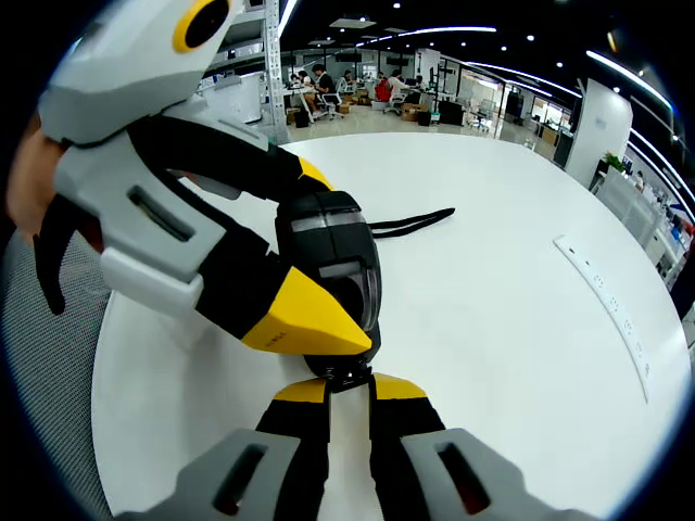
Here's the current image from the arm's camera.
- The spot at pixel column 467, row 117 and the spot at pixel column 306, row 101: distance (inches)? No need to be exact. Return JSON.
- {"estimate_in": 135}
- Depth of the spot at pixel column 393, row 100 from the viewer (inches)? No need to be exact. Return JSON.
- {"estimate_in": 143}
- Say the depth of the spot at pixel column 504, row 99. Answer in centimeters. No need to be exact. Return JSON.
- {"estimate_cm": 336}
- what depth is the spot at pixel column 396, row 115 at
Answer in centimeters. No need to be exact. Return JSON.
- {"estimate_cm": 389}
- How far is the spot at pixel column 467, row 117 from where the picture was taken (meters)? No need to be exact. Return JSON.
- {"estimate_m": 3.81}
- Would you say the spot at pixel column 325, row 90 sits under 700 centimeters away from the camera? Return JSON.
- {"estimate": true}
